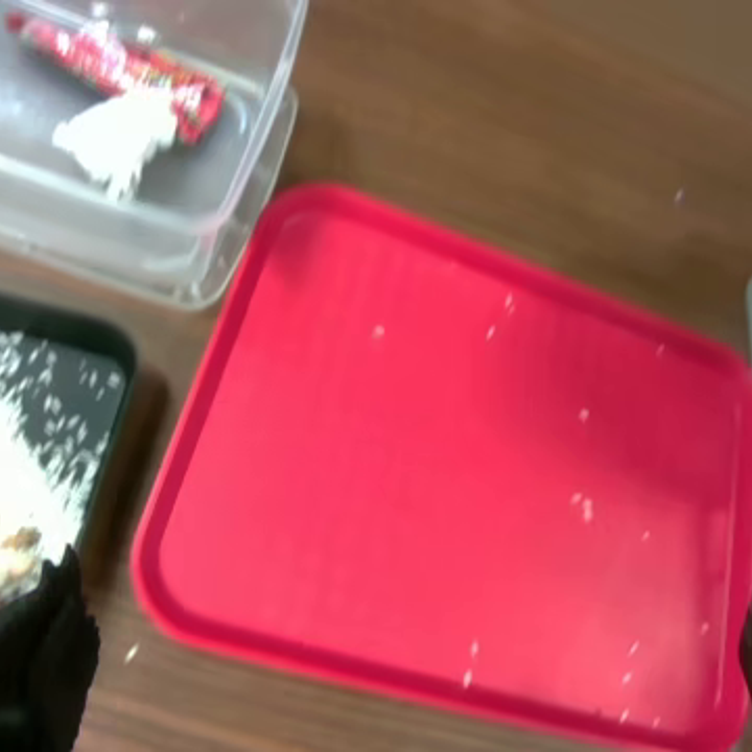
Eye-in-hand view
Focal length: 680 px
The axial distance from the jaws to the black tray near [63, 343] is 28.9 centimeters.
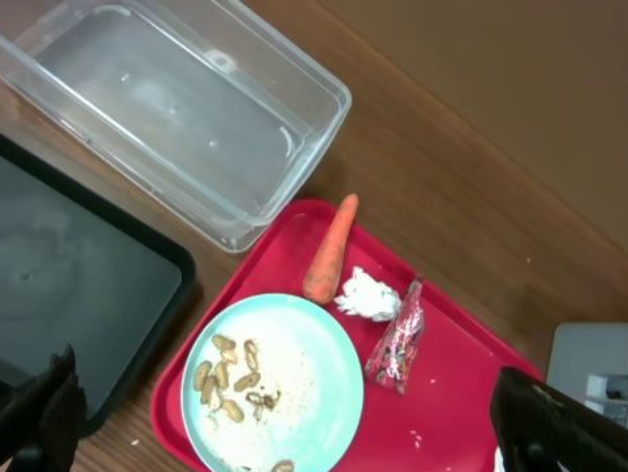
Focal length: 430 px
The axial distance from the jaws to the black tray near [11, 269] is 26.5 centimeters.
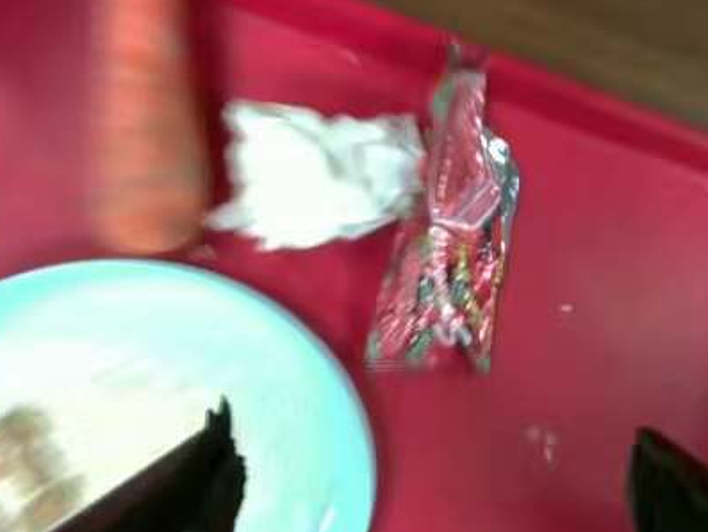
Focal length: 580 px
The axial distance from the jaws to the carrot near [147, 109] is 11.7 centimeters.
